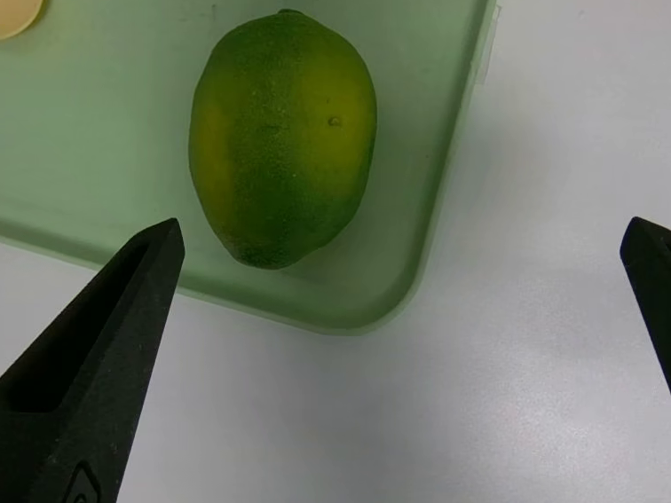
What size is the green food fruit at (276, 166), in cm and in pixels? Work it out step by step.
Actual size ≈ 8.2 cm
Endpoints: (261, 267), (299, 13)
Size in pixels = √((299 - 261)² + (267 - 13)²) = 257 px
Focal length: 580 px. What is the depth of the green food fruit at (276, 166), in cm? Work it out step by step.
Distance = focal length · actual size / size in pixels = 580 · 8.2 / 257 = 18.5 cm
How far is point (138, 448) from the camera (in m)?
0.26
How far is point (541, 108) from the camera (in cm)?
22.0
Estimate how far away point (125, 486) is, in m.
0.26
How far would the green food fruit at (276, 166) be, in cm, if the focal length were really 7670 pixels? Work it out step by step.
Distance = focal length · actual size / size in pixels = 7670 · 8.2 / 257 = 244.7 cm
